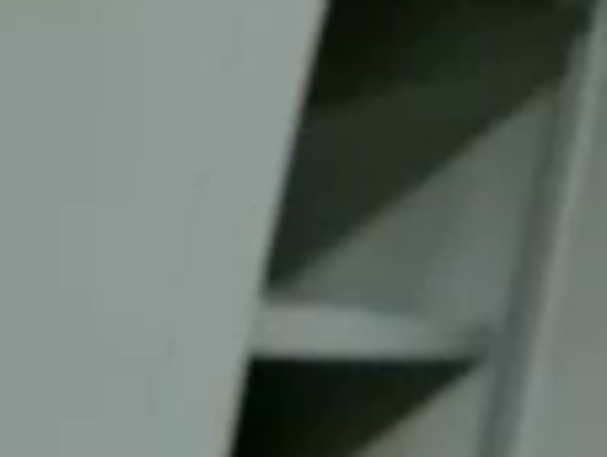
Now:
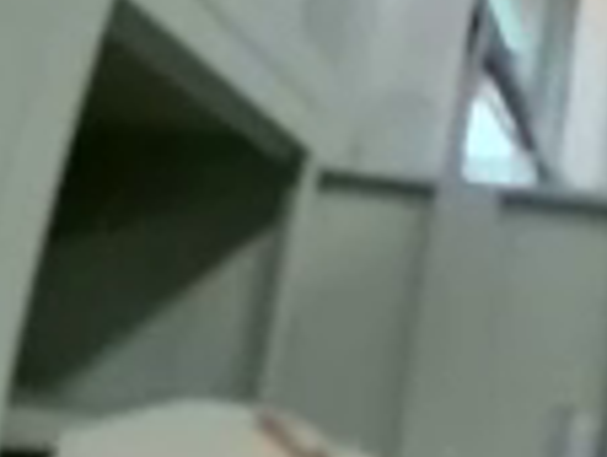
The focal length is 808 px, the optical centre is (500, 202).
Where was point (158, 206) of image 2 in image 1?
[403, 74]
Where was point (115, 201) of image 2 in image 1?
[353, 68]
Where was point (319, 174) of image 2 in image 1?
out of view
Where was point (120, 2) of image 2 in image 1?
out of view
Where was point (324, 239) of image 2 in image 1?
out of view
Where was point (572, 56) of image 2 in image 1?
out of view
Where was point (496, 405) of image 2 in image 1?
out of view
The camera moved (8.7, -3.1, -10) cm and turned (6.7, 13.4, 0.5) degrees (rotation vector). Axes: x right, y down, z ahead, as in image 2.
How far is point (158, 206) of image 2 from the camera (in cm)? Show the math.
Match in image 1: (403, 74)
Lens distortion: too large to triangulate
Depth by eye ≈ 66.1 cm
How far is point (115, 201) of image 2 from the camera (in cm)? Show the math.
Match in image 1: (353, 68)
Lens distortion: too large to triangulate
Depth by eye ≈ 67.2 cm
